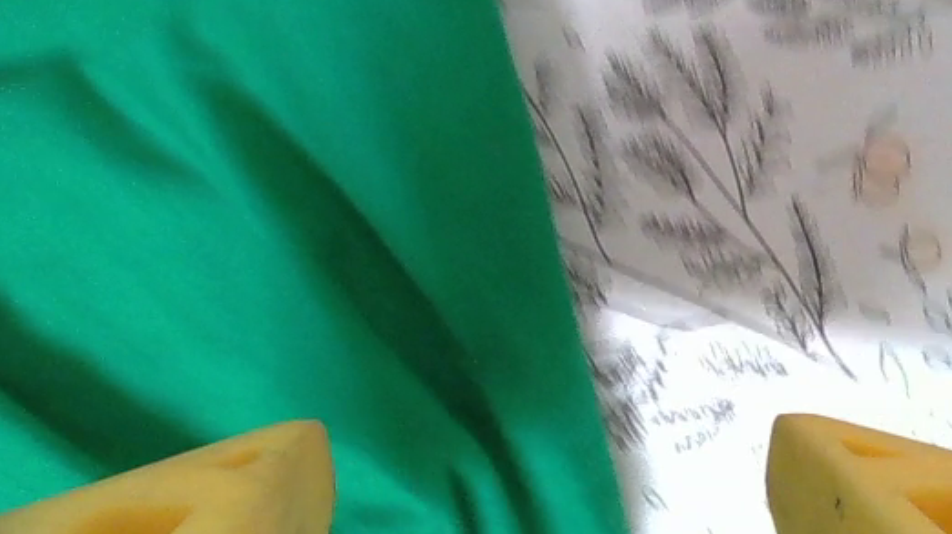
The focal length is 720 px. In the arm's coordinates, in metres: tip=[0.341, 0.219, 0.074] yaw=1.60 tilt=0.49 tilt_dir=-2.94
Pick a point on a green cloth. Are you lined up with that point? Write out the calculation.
Green cloth: at (250, 203)
Going straight down, the gripper lands at: (571, 365)
Error right in the picture ≈ -0.063 m
Error up in the picture ≈ 0.034 m
Picture right, in the arm's axes = (cos(yaw), sin(yaw)) = (cos(1.60), sin(1.60)) = (-0.029, 1.000)
Picture up, in the arm's axes = (-sin(yaw), cos(yaw)) = (-1.000, -0.029)
Move = error right * picture right + error up * picture up = -0.063 * (-0.029, 1.000) + 0.034 * (-1.000, -0.029) = (-0.032, -0.064) m
New position = tip + move = (0.341, 0.219) + (-0.032, -0.064) = (0.309, 0.155) m
Length of the move = sqrt((-0.032)^2 + (-0.064)^2) = 0.072 m
Lined up (within 0.02 m)? 0.072 >= 0.02, so no
